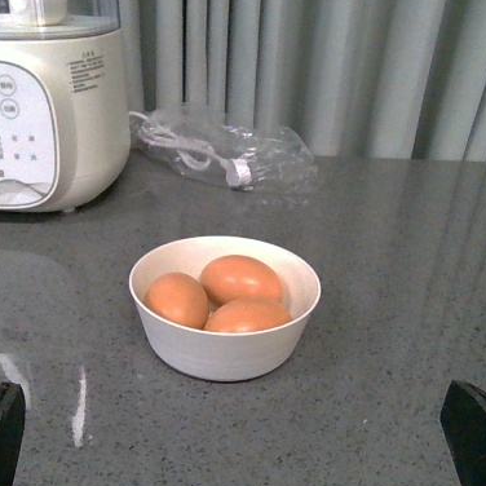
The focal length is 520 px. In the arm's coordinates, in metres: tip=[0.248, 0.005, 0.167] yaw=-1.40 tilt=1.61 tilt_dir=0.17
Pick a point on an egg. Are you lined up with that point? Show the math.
Egg: at (176, 297)
Where the gripper would land if lowered vertically: below the picture
Gap right in the picture ≈ -0.014 m
Gap up in the picture ≈ 0.195 m
Picture right, in the arm's axes = (cos(yaw), sin(yaw)) = (cos(-1.40), sin(-1.40)) = (0.170, -0.985)
Picture up, in the arm's axes = (-sin(yaw), cos(yaw)) = (0.985, 0.170)
Move = gap right × picture right + gap up × picture up = -0.014 × (0.170, -0.985) + 0.195 × (0.985, 0.170) = (0.190, 0.047) m
New position = tip + move = (0.248, 0.005) + (0.190, 0.047) = (0.438, 0.052) m
Length of the move = √(0.190² + 0.047²) = 0.196 m
Lined up (within 0.02 m)? 0.196 ≥ 0.02, so no
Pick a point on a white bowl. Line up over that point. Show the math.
White bowl: at (208, 356)
Where the gripper would land if lowered vertically: below the picture
Gap right in the picture ≈ 0.004 m
Gap up in the picture ≈ 0.161 m
Picture right, in the arm's axes = (cos(yaw), sin(yaw)) = (cos(-1.40), sin(-1.40)) = (0.170, -0.985)
Picture up, in the arm's axes = (-sin(yaw), cos(yaw)) = (0.985, 0.170)
Move = gap right × picture right + gap up × picture up = 0.004 × (0.170, -0.985) + 0.161 × (0.985, 0.170) = (0.159, 0.023) m
New position = tip + move = (0.248, 0.005) + (0.159, 0.023) = (0.407, 0.028) m
Length of the move = √(0.159² + 0.023²) = 0.161 m
Already lined up (within 0.02 m)? 0.161 ≥ 0.02, so no
